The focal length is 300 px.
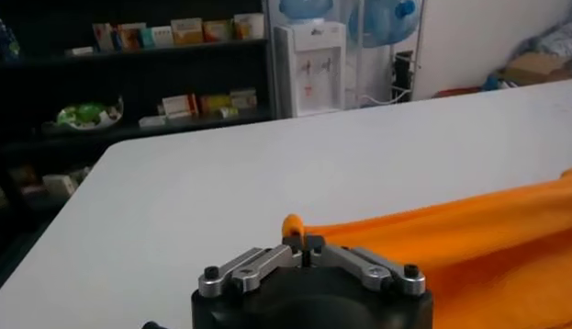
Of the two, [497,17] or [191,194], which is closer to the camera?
[191,194]

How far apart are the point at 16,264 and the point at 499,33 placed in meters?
3.205

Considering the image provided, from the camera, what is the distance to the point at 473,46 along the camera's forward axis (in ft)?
6.820

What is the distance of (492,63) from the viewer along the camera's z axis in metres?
2.176

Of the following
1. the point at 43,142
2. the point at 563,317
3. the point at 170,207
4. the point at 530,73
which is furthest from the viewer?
the point at 530,73

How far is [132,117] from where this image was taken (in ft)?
5.809

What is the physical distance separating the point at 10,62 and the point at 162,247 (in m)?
1.596

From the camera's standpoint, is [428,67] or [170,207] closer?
[170,207]

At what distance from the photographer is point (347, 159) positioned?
0.450 meters

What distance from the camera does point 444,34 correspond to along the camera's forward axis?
199.4 cm

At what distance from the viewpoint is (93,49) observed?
1540 millimetres

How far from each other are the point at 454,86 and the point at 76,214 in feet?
8.011

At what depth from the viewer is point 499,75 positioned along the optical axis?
212.7 centimetres

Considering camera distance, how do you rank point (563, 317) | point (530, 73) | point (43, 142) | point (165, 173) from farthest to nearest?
1. point (530, 73)
2. point (43, 142)
3. point (165, 173)
4. point (563, 317)

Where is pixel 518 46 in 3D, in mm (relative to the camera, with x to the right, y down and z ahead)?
(1677, -850, 2154)

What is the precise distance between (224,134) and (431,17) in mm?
1934

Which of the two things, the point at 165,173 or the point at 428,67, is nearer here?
the point at 165,173

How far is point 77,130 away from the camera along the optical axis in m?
1.512

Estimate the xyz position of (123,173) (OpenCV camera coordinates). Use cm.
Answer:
(-25.2, 1.4, 46.6)

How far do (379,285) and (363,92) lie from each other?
201.5 centimetres

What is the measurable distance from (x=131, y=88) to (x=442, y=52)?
6.574ft

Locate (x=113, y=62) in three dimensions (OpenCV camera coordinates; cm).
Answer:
(-93.5, -54.8, 163.0)

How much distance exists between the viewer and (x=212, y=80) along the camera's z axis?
177.7 centimetres
